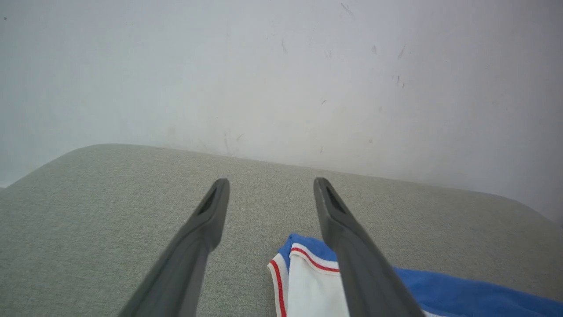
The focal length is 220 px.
Q1. What's the camera's distance to the spot at pixel (313, 104)?
a) 54.4 centimetres b) 36.4 centimetres c) 24.4 centimetres
A1. a

Q2. Determine whether the spot at pixel (200, 30) or the spot at pixel (89, 305) is closer to the camera.
a) the spot at pixel (89, 305) b) the spot at pixel (200, 30)
A2. a

Q3. Between the spot at pixel (92, 198) and the spot at pixel (216, 130), which is further from where the shot was taken?
a) the spot at pixel (216, 130) b) the spot at pixel (92, 198)
A3. a

Q4. i need the depth for the spot at pixel (462, 236)
a) 7.9 centimetres b) 16.1 centimetres c) 32.6 centimetres
A4. c

Q5. Check whether the distance from the camera to the spot at pixel (131, 233) exceeds 44 centimetres.
a) Yes b) No
A5. b

